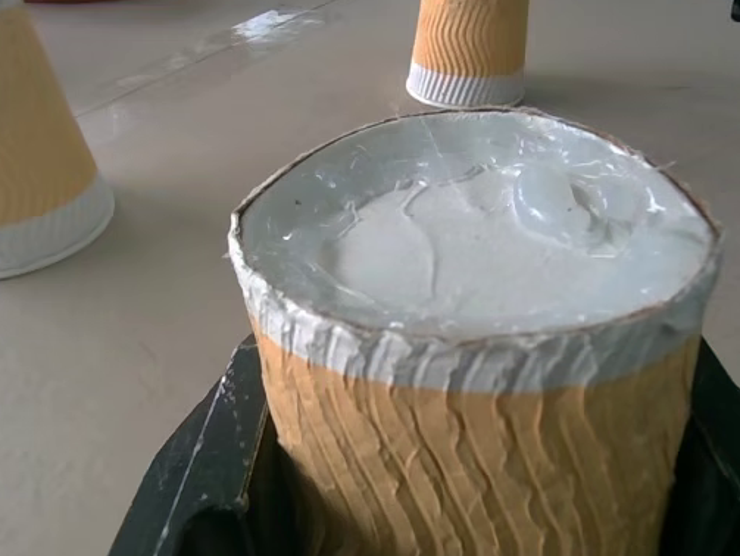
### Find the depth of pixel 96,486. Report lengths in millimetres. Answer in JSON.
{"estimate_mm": 144}

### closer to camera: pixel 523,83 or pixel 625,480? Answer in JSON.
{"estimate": "pixel 625,480"}

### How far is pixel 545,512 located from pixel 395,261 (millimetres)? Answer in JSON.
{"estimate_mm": 29}

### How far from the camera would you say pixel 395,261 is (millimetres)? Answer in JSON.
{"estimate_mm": 63}

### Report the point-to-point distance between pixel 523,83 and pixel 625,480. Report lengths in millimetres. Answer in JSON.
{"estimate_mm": 314}

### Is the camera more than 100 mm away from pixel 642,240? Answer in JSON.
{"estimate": false}

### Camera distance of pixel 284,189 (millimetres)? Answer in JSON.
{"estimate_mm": 72}

